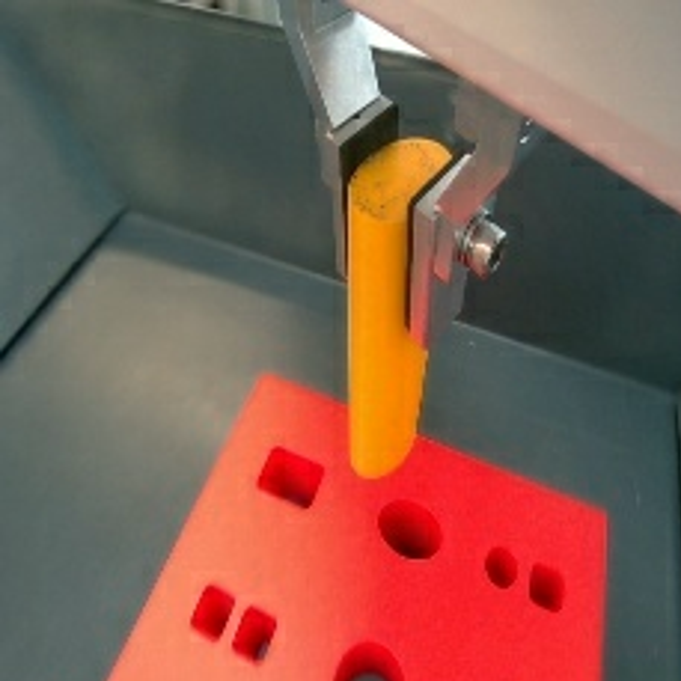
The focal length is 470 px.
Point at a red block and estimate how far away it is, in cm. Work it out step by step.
Position in the image: (477, 590)
Edge pixels: (165, 569), (605, 569)
Apparent size = 605 − 165 = 440 px
True size ≈ 24.3 cm
Distance from the camera = focal length × true size / apparent size = 470 × 24.3 / 440 = 26.0 cm
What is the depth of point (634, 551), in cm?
31.6
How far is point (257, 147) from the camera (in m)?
0.39
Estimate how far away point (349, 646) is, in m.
0.23
